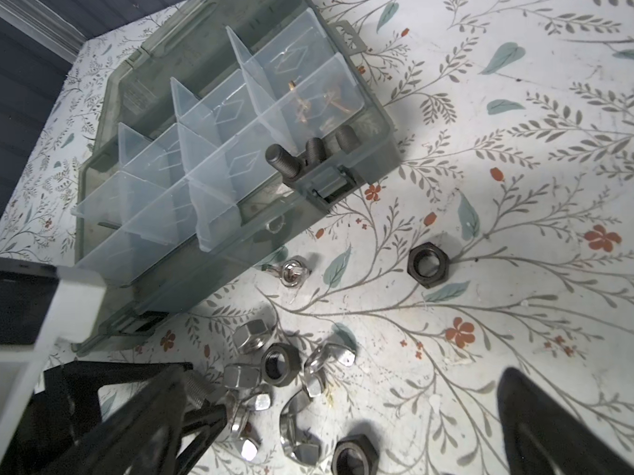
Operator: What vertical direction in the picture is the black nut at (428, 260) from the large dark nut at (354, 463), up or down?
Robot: up
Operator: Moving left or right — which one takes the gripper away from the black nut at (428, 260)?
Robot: left
